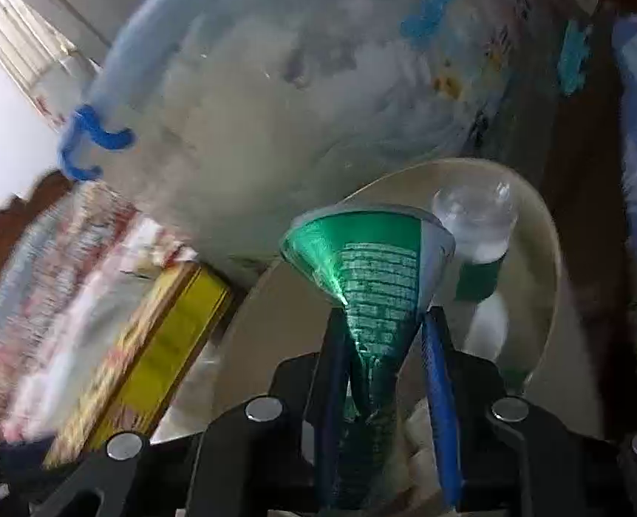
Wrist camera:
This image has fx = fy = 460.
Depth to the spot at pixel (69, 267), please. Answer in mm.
It's about 1468mm away.
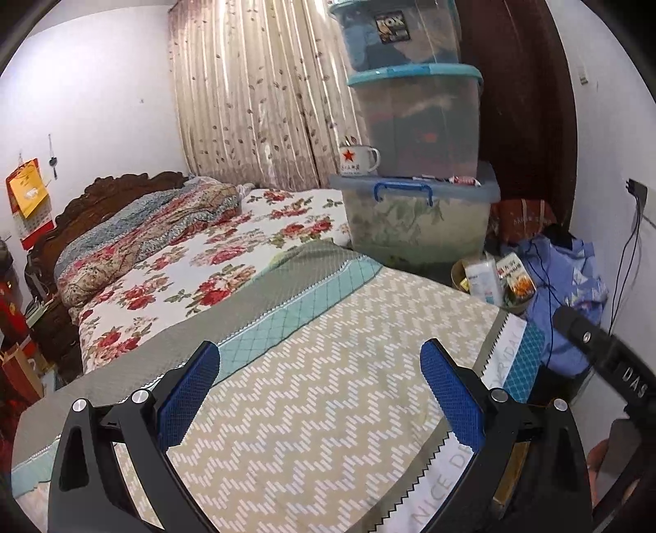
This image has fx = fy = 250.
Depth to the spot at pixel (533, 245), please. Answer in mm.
It's about 732mm away.
